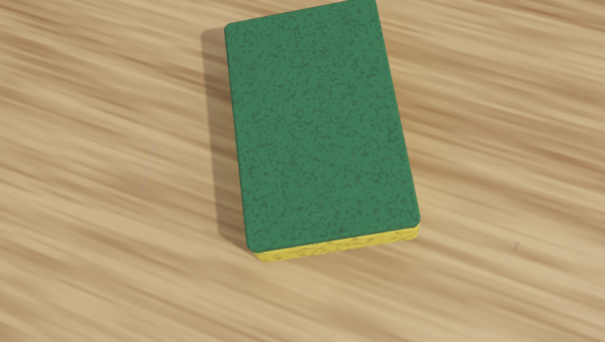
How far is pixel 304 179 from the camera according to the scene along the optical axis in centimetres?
24.1

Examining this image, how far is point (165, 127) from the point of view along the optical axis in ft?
0.934

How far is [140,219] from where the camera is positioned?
10.69 inches

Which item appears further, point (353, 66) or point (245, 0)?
point (245, 0)

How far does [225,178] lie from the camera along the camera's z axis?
27.3cm

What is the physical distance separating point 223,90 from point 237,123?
1.55 inches

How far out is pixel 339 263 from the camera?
25.4 centimetres

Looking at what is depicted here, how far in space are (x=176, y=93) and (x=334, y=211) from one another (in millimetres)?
101

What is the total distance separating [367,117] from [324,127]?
0.056 ft

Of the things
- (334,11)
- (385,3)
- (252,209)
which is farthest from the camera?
(385,3)

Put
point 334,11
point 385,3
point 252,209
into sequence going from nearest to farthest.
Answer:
1. point 252,209
2. point 334,11
3. point 385,3

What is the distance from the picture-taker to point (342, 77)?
0.832ft

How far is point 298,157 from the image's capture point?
0.245m

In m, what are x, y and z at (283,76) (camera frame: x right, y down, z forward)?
(-0.008, -0.038, 0.257)

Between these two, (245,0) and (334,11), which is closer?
(334,11)

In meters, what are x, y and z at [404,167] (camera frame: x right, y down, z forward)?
(0.038, -0.001, 0.238)

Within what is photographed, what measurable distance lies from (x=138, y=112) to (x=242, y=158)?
0.069m

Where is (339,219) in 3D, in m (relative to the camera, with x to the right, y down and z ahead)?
(0.013, 0.018, 0.234)

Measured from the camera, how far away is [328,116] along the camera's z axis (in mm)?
249

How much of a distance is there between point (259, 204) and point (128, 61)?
0.357 feet

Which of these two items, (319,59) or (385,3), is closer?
(319,59)

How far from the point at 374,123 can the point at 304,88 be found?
1.25 inches

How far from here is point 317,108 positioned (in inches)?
9.86
